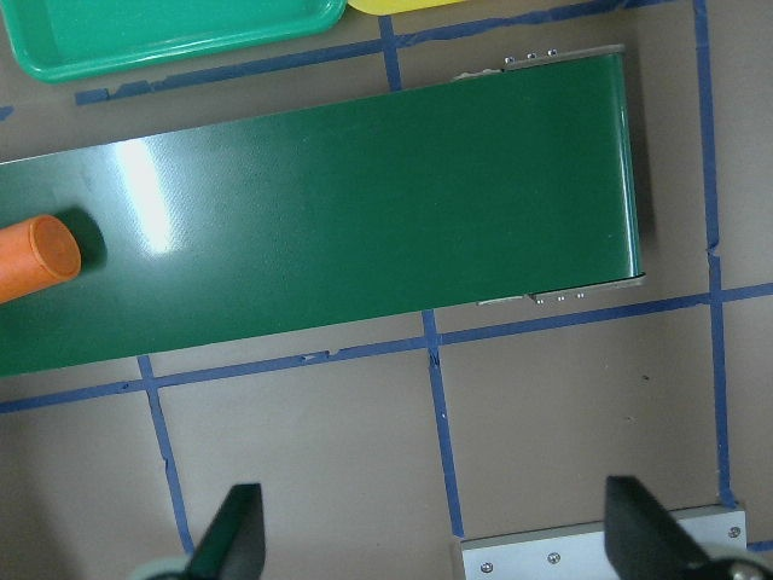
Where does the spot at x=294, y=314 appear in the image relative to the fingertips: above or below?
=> above
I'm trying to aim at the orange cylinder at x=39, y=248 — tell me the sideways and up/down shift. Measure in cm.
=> 24.1 cm to the left, 6.2 cm up
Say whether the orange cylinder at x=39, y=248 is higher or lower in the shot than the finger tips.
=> higher
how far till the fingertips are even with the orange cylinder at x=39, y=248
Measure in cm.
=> ~21.2 cm
